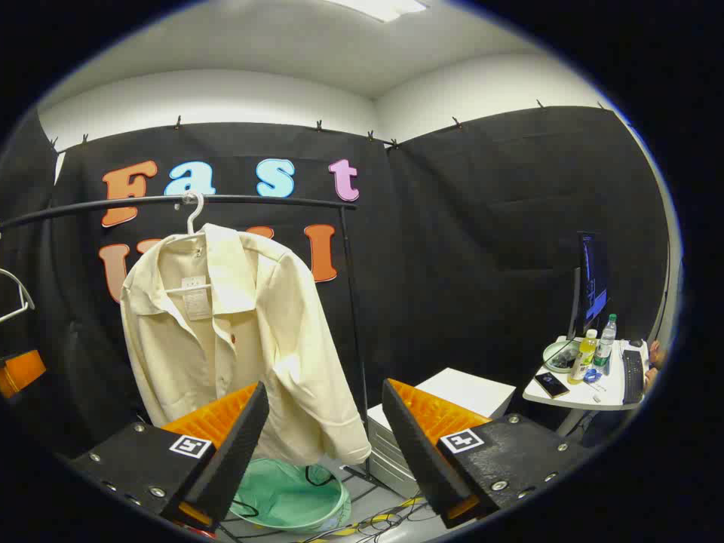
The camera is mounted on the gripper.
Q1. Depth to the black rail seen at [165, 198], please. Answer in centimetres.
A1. 29 cm

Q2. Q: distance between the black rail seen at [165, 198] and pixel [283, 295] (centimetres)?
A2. 29 cm

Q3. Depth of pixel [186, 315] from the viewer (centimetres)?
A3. 34 cm

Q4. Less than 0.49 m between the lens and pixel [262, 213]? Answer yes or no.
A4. No

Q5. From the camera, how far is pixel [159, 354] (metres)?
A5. 0.29 m

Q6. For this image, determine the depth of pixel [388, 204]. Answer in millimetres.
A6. 1474 mm

